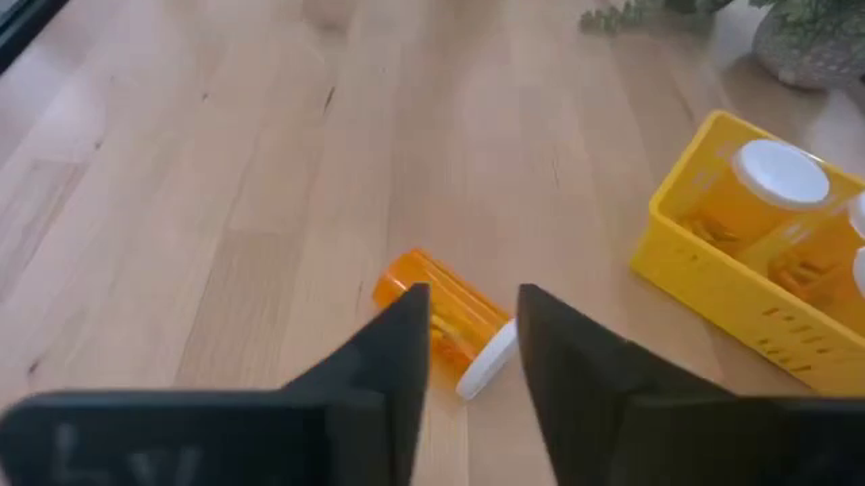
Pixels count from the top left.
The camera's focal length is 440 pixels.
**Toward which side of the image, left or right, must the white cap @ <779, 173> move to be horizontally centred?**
Left.

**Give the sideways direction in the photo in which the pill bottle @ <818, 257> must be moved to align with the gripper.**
Left.

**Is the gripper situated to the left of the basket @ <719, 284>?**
Yes.

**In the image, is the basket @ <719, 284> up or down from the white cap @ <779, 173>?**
Down.

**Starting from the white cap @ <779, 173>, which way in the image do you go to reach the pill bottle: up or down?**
Down.

